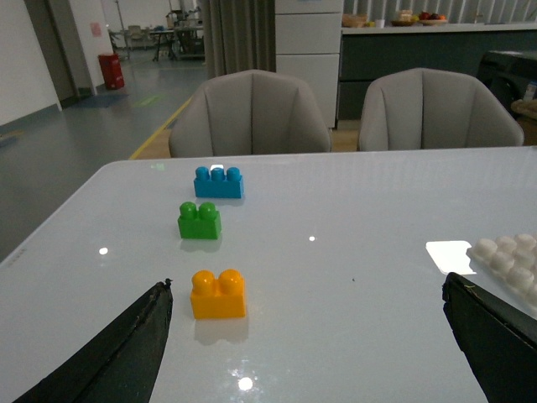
For the fingers to line up with the yellow block, the hand should shift 7 centimetres to the left.
The approach depth from the fingertips to the yellow block is about 21 centimetres.
